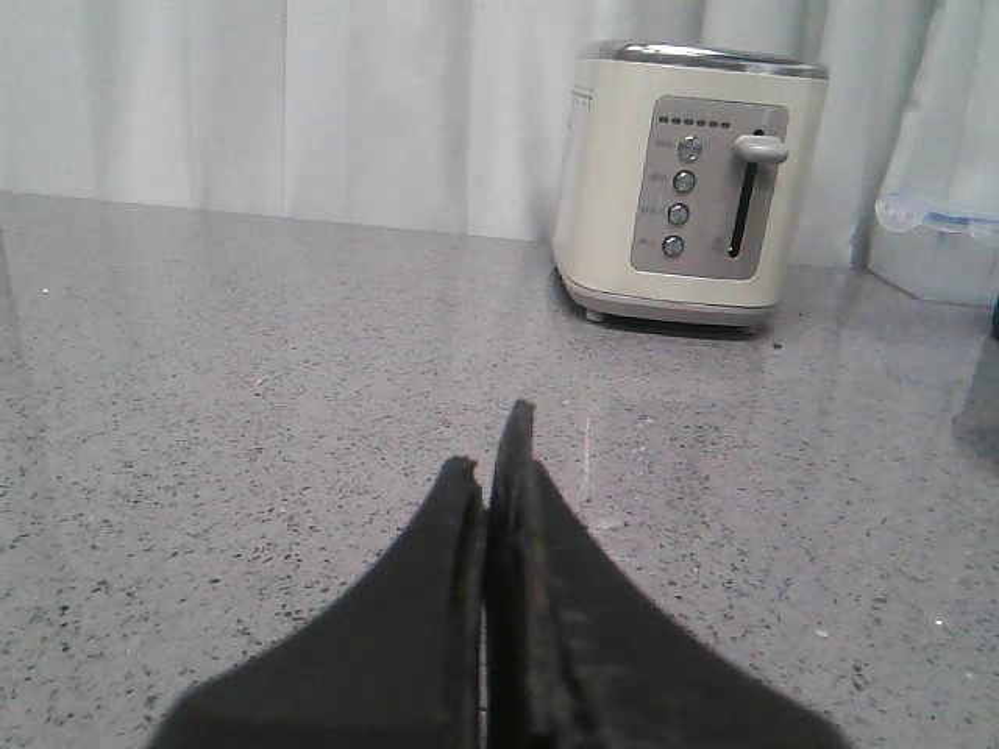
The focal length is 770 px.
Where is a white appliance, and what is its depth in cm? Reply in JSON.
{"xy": [689, 149], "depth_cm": 47.3}
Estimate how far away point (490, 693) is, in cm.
9.5
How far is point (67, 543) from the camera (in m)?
0.262
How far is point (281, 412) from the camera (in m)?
0.365
